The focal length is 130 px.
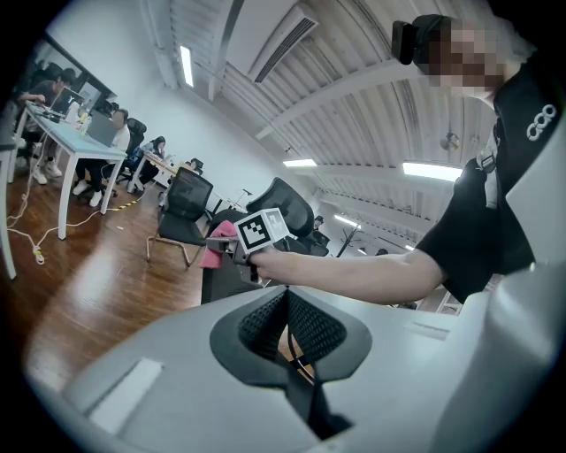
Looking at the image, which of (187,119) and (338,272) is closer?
(338,272)

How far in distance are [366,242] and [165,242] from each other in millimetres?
5989

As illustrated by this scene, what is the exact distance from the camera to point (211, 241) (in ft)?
0.939

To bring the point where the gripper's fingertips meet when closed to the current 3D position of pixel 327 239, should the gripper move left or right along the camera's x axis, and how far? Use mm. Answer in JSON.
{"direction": "right", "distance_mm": 664}

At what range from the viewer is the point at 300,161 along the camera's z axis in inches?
111.89

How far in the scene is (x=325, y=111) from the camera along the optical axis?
5.876ft

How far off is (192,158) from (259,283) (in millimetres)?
3914

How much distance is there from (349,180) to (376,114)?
6.909 ft

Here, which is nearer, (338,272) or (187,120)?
(338,272)

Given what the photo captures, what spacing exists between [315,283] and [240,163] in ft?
13.167

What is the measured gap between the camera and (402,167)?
1791 mm

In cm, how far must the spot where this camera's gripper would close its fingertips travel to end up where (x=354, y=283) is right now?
14.2

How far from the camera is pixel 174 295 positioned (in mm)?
897

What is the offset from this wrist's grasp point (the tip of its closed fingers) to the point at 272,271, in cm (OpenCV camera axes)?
(-3.1, 3.7, 13.2)

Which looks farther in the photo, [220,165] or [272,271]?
[220,165]

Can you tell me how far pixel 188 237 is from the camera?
112.2cm

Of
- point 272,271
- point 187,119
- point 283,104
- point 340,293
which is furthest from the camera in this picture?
point 187,119

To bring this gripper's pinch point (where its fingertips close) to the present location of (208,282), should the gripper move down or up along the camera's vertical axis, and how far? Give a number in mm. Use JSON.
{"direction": "down", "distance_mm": 119}

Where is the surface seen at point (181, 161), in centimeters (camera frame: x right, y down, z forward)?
(-262.8, -158.0, 272.2)

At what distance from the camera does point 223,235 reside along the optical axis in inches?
12.37

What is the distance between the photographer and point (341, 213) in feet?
16.076

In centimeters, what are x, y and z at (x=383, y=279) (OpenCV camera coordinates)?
(16.8, 9.5, 18.7)

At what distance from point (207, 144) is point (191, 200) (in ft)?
8.503

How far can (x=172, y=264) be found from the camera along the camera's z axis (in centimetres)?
117.3

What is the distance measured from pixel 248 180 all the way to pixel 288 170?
56.46 inches

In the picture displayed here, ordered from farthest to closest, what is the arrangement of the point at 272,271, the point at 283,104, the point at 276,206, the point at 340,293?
the point at 283,104
the point at 276,206
the point at 272,271
the point at 340,293

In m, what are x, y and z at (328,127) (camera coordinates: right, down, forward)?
(0.816, -1.791, 2.122)
